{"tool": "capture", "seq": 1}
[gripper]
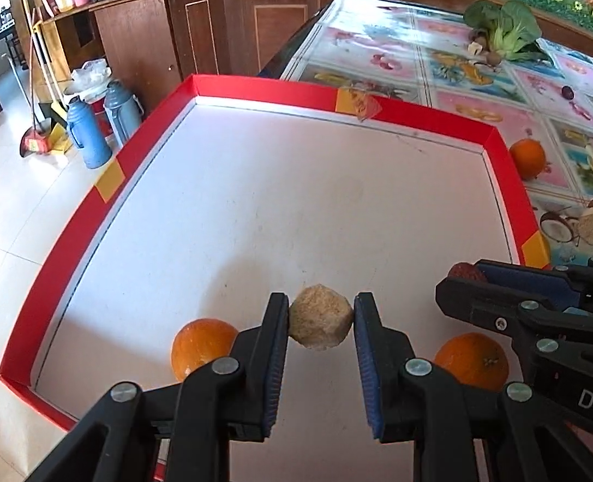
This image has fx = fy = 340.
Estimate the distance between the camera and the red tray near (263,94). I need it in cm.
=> 25.2 cm
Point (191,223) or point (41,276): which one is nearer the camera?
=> point (41,276)
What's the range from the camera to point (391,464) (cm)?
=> 11.5 cm
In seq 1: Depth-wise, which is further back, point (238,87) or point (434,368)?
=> point (238,87)
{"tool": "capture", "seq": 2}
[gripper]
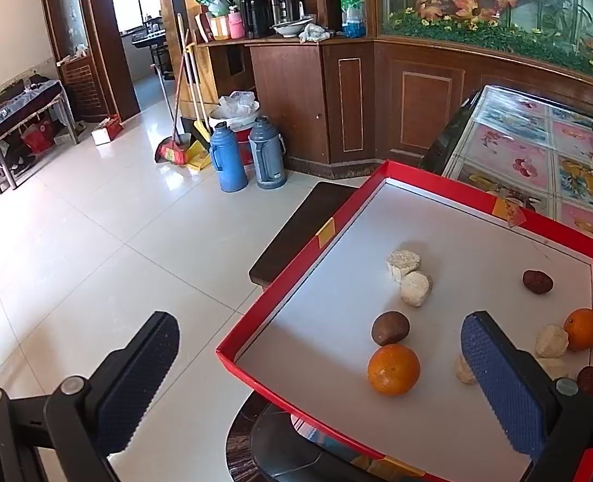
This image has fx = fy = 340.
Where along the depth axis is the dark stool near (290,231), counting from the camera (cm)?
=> 74.3 cm
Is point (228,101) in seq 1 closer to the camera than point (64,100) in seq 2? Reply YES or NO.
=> YES
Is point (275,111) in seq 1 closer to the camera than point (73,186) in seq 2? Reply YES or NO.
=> YES
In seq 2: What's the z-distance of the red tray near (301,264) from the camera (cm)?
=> 25.8 cm
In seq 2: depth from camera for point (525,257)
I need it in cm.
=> 26.2 cm
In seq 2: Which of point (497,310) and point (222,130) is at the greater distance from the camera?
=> point (222,130)
